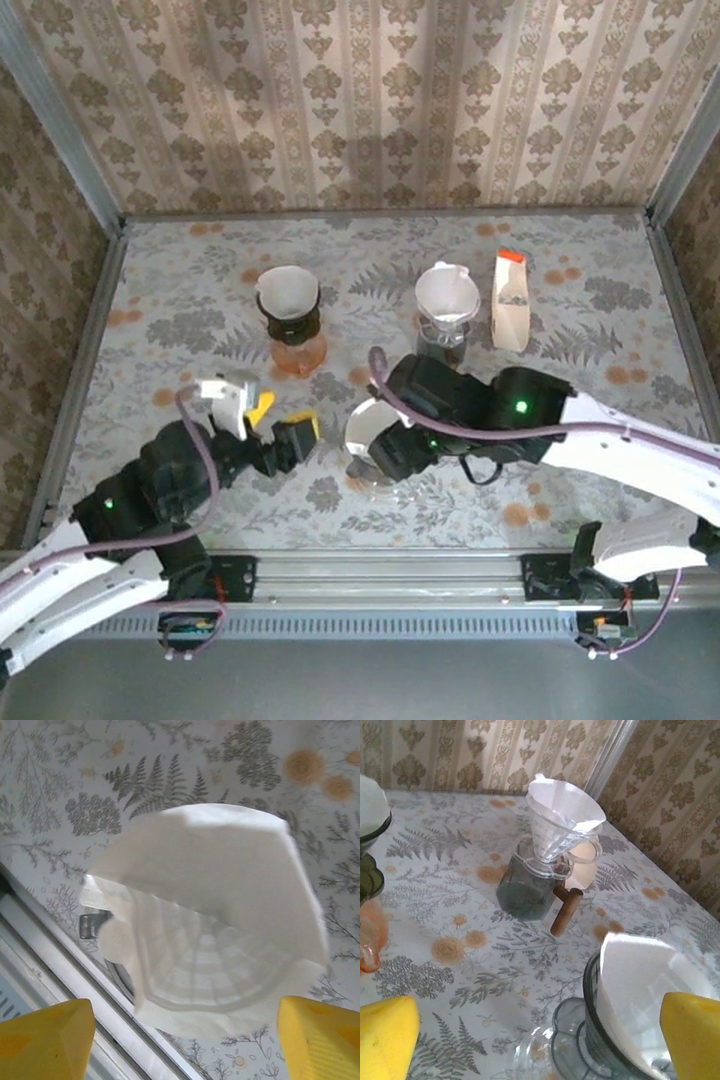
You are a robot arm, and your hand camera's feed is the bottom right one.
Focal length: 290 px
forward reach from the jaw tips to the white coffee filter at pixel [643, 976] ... 4.6 in
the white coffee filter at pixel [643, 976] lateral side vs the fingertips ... right
